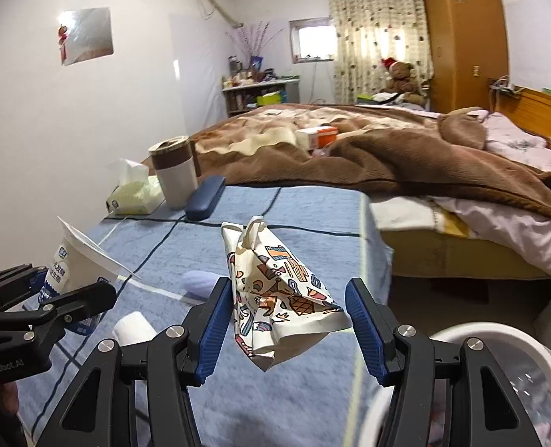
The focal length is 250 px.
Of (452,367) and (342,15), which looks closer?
(452,367)

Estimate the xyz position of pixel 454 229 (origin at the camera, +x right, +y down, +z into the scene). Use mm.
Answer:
(436, 14, 490)

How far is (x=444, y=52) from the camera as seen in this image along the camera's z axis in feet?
4.170

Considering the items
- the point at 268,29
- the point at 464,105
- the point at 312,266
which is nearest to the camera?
the point at 312,266

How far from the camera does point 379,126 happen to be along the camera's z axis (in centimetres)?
86.1

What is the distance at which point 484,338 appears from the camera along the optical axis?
166 millimetres

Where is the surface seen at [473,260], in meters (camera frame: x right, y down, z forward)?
(0.517, 0.099, 0.487)

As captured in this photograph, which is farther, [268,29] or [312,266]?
[268,29]

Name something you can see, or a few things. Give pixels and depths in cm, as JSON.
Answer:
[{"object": "crumpled patterned paper carton", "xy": [277, 297], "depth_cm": 10.6}, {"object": "white foam sleeve", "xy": [134, 329], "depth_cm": 22.2}]

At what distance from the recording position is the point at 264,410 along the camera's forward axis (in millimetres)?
163

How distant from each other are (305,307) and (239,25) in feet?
10.055

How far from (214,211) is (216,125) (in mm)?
963

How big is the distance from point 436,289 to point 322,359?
783mm

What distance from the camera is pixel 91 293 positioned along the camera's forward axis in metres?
0.111

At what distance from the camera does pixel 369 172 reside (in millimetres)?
620

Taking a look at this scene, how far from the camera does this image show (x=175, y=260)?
34.4 centimetres

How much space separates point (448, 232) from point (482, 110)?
1.352m

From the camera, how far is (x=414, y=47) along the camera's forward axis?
1.660 m
